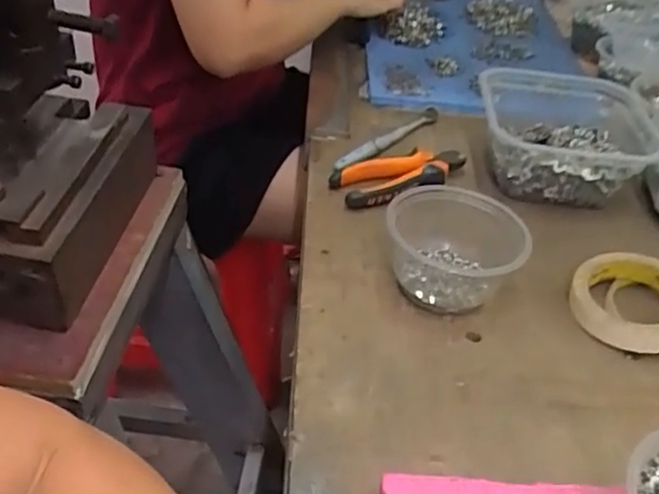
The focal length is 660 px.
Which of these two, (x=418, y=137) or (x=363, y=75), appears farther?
(x=363, y=75)

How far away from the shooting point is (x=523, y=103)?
30.28 inches

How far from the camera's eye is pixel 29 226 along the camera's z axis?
0.493 meters

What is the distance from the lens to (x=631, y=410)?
0.479m

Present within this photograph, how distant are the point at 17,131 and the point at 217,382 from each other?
0.492 meters

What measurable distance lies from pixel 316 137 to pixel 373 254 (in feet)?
0.663

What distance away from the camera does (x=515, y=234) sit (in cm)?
54.7

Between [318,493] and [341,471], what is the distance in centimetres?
2.2

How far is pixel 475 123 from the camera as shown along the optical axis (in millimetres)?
776

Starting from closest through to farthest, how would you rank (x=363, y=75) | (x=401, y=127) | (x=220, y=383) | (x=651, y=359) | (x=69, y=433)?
(x=69, y=433) → (x=651, y=359) → (x=401, y=127) → (x=363, y=75) → (x=220, y=383)

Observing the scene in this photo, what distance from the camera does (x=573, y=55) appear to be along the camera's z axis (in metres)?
1.011

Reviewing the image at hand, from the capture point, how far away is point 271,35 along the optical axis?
2.626 ft

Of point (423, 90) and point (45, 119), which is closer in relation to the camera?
point (45, 119)

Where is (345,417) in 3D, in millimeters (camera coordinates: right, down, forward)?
(11, 118, 458)

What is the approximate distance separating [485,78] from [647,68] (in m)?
0.274

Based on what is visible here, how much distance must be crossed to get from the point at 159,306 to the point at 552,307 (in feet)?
1.571

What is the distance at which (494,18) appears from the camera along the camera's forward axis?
1.018 m

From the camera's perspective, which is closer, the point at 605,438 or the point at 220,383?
the point at 605,438

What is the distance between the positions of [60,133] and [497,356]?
419 mm

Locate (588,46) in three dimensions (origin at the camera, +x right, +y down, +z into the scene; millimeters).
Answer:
(390, -302, 990)

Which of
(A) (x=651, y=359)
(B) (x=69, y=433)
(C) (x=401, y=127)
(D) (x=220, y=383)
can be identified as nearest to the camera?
(B) (x=69, y=433)

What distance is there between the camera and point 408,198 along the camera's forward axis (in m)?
0.571

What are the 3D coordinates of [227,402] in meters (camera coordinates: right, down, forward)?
(-0.148, 0.227, 0.973)
